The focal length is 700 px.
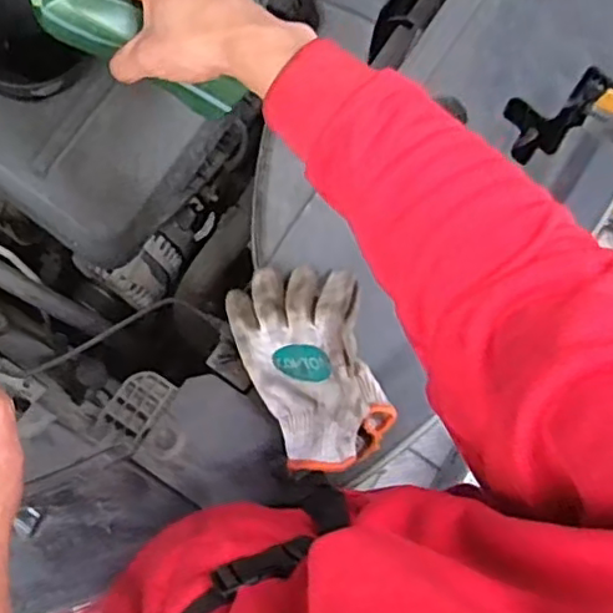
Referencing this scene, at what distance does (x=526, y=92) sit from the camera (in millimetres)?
797

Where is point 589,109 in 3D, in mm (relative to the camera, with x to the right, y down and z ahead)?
(300, -219, 848)

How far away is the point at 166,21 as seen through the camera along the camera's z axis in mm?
468

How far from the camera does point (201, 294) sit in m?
0.80

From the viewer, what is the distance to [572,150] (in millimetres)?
817

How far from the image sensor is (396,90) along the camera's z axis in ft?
1.44

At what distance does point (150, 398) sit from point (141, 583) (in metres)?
0.17

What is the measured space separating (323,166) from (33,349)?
59.7cm

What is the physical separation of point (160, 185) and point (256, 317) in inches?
6.46

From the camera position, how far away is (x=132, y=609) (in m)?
0.53

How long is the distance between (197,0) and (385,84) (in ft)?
0.47

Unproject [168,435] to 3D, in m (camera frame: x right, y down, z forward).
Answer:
(-0.133, 0.122, 0.648)

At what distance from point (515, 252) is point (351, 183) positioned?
0.341 ft

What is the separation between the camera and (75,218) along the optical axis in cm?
64.1

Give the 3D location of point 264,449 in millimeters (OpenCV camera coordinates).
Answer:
(-45, 136, 674)

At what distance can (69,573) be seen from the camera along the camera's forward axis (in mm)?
607

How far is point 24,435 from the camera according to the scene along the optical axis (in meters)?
0.61

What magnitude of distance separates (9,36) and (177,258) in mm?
353
